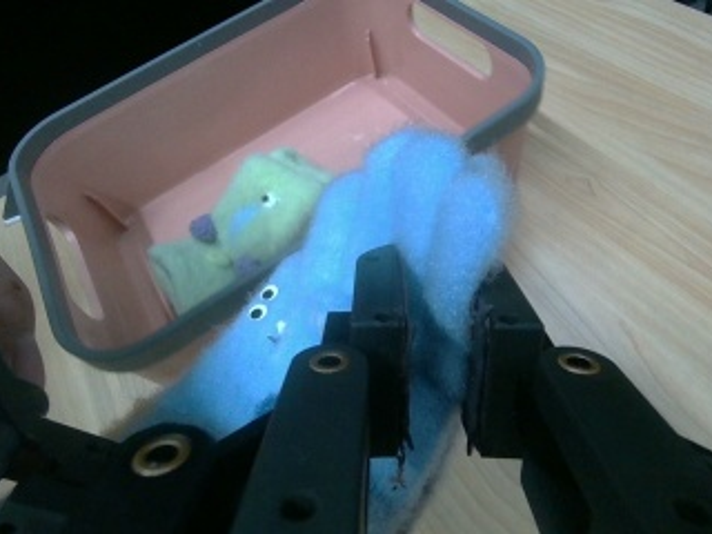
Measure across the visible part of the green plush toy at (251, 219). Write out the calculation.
Real span ≈ 10.8 cm
Endpoints: (168, 297), (310, 165)
Span in pixels = √((310 - 168)² + (297 - 165)²) = 194 px
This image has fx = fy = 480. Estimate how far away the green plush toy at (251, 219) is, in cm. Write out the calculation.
Distance = focal length · real span / span in pixels = 480 · 10.8 / 194 = 26.7 cm
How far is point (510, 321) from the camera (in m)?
0.076
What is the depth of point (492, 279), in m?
0.089
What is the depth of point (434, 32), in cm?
36.5
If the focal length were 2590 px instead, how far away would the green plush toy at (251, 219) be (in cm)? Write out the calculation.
Distance = focal length · real span / span in pixels = 2590 · 10.8 / 194 = 144.2 cm
